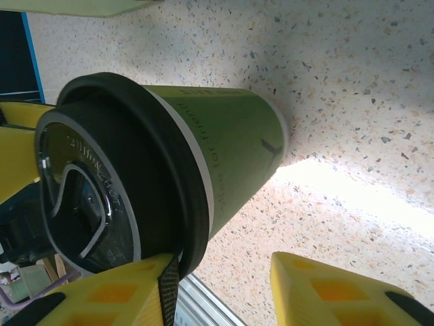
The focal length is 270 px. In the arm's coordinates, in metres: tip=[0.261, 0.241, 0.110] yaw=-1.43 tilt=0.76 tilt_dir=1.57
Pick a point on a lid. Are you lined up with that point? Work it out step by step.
Lid: pixel (102, 176)
Spot straight below the gripper: (336, 177)
Offset right in the image ~ -0.035 m
Offset up in the image ~ 0.030 m
Image right, in the arm's axes = (cos(yaw), sin(yaw)) = (cos(-1.43), sin(-1.43)) = (0.140, -0.990)
Image up, in the arm's axes = (-sin(yaw), cos(yaw)) = (0.990, 0.140)
Move = offset right * image right + offset up * image up = -0.035 * (0.140, -0.990) + 0.030 * (0.990, 0.140) = (0.025, 0.039) m
Goal = tip + move = (0.261, 0.241) + (0.025, 0.039) = (0.286, 0.280) m
Length of the move = sqrt(0.025**2 + 0.039**2) = 0.046 m
Lined up (within 0.02 m)? 0.046 >= 0.02, so no
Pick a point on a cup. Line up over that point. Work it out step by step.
Cup: pixel (230, 136)
Spot straight below the gripper: (336, 177)
Offset right in the image ~ -0.019 m
Offset up in the image ~ 0.038 m
Image right, in the arm's axes = (cos(yaw), sin(yaw)) = (cos(-1.43), sin(-1.43)) = (0.140, -0.990)
Image up, in the arm's axes = (-sin(yaw), cos(yaw)) = (0.990, 0.140)
Move = offset right * image right + offset up * image up = -0.019 * (0.140, -0.990) + 0.038 * (0.990, 0.140) = (0.035, 0.024) m
Goal = tip + move = (0.261, 0.241) + (0.035, 0.024) = (0.296, 0.265) m
Length of the move = sqrt(0.035**2 + 0.024**2) = 0.042 m
Already lined up (within 0.02 m)? 0.042 >= 0.02, so no
